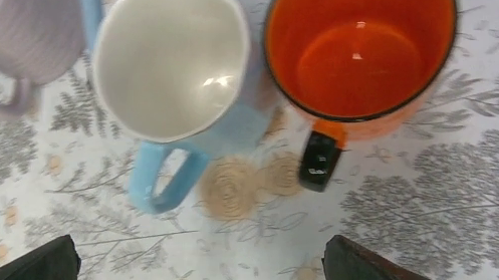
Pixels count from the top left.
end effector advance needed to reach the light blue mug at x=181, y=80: 0.157 m
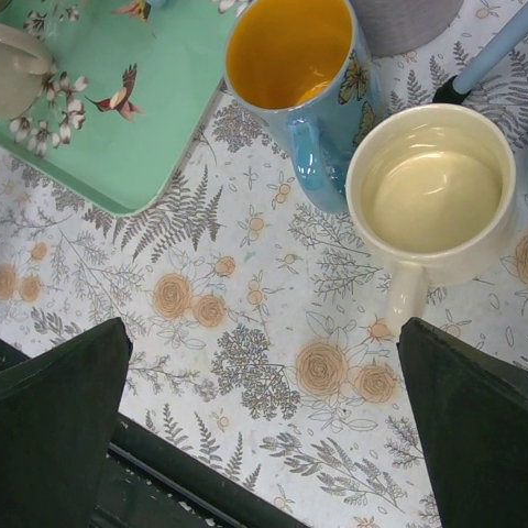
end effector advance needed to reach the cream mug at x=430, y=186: 0.184 m
